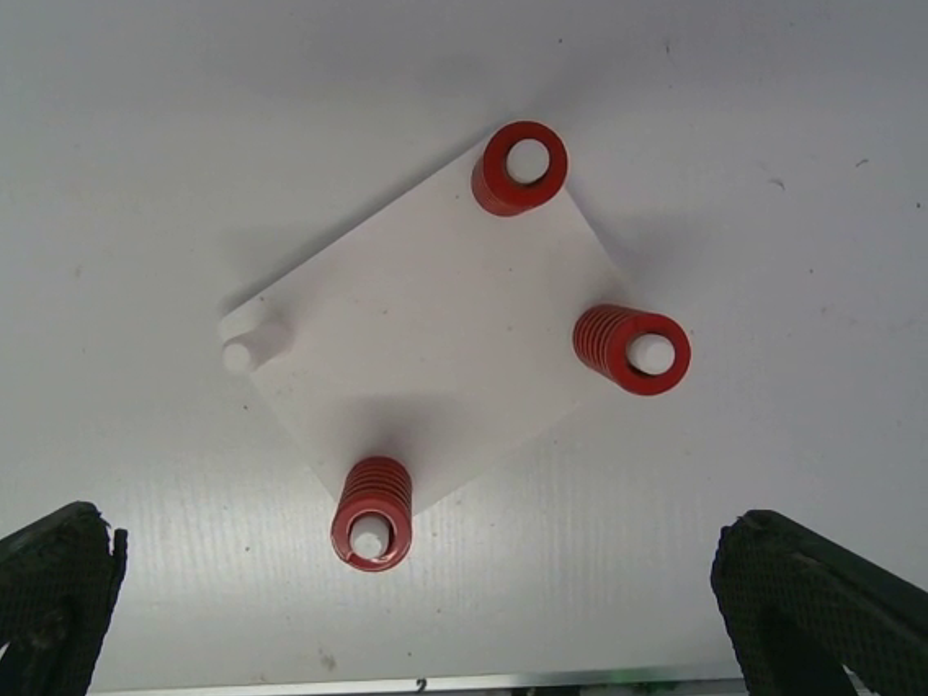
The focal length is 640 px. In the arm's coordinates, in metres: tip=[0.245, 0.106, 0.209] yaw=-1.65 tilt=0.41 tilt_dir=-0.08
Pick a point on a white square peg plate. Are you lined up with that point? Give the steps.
White square peg plate: at (422, 335)
Where the gripper would land: (410, 375)
Error right in the picture ≈ 0.005 m
Error up in the picture ≈ 0.017 m
Picture right, in the arm's axes = (cos(yaw), sin(yaw)) = (cos(-1.65), sin(-1.65)) = (-0.079, -0.997)
Picture up, in the arm's axes = (-sin(yaw), cos(yaw)) = (0.997, -0.079)
Move = error right * picture right + error up * picture up = 0.005 * (-0.079, -0.997) + 0.017 * (0.997, -0.079) = (0.017, -0.006) m
New position = tip + move = (0.245, 0.106) + (0.017, -0.006) = (0.262, 0.100) m
Length of the move = sqrt(0.017^2 + (-0.006)^2) = 0.018 m
Lined up (within 0.02 m)? 0.018 < 0.02, so yes
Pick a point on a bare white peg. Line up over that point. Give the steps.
Bare white peg: at (237, 356)
Where the gripper would land: (410, 375)
Error right in the picture ≈ -0.060 m
Error up in the picture ≈ 0.014 m
Picture right, in the arm's axes = (cos(yaw), sin(yaw)) = (cos(-1.65), sin(-1.65)) = (-0.079, -0.997)
Picture up, in the arm's axes = (-sin(yaw), cos(yaw)) = (0.997, -0.079)
Move = error right * picture right + error up * picture up = -0.060 * (-0.079, -0.997) + 0.014 * (0.997, -0.079) = (0.019, 0.059) m
New position = tip + move = (0.245, 0.106) + (0.019, 0.059) = (0.264, 0.165) m
Length of the move = sqrt(0.019^2 + 0.059^2) = 0.062 m
Lined up to begin with (within 0.02 m)? 0.062 >= 0.02, so no
